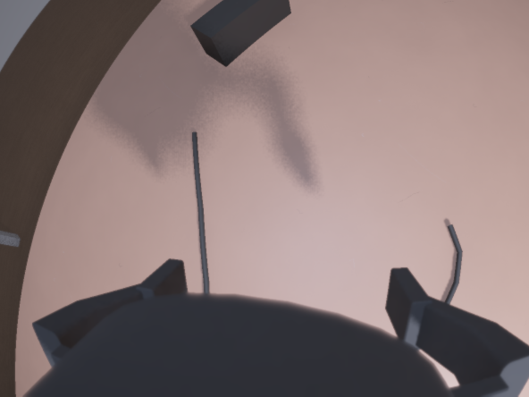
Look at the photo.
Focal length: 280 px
Q: Would lining up on the block mean heading right?
A: no
Q: What is the distance between the camera and the block? I need it in centimeters. Tell me briefly.
A: Depth: 19.8 centimeters.
Q: which way in the cam pic up or down so the jaws face the block
Tell me briefly.
A: It has to go up to point at the block.
Q: What's the forward offset of the point at column 201, row 262 from the fingertips along the tool axis? I need it in centimeters. Tell me briefly.
A: Approximately 6.6 centimeters.
Q: what depth is the point at column 445, row 218 at
I need it in centimeters. Tell me briefly.
A: 17.7 centimeters from the camera.
